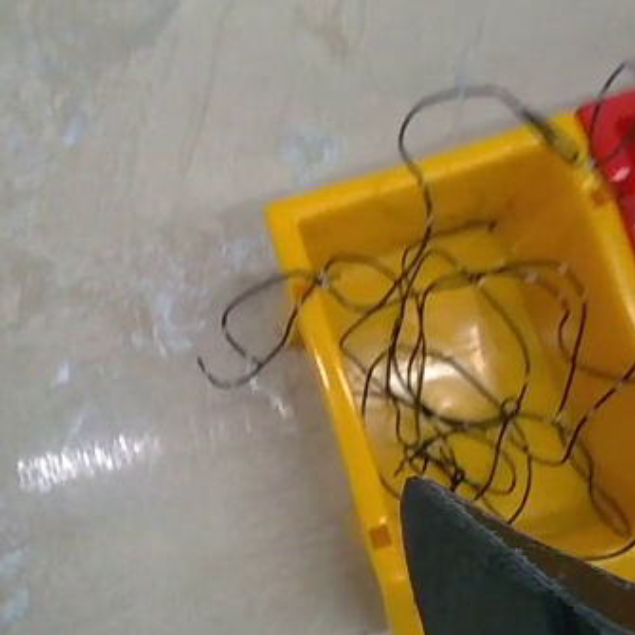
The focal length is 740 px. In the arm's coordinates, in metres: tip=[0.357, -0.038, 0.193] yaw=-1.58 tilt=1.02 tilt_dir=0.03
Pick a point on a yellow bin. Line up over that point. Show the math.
Yellow bin: pixel (550, 211)
Where the gripper would land: (228, 498)
Offset right in the picture ≈ 0.127 m
Offset up in the picture ≈ 0.108 m
Picture right, in the arm's axes = (cos(yaw), sin(yaw)) = (cos(-1.58), sin(-1.58)) = (-0.009, -1.000)
Picture up, in the arm's axes = (-sin(yaw), cos(yaw)) = (1.000, -0.009)
Move = offset right × picture right + offset up × picture up = 0.127 × (-0.009, -1.000) + 0.108 × (1.000, -0.009) = (0.107, -0.128) m
Goal = tip + move = (0.357, -0.038) + (0.107, -0.128) = (0.464, -0.166) m
Length of the move = √(0.107² + (-0.128)²) = 0.167 m
Lined up to begin with (within 0.02 m)? 0.167 ≥ 0.02, so no
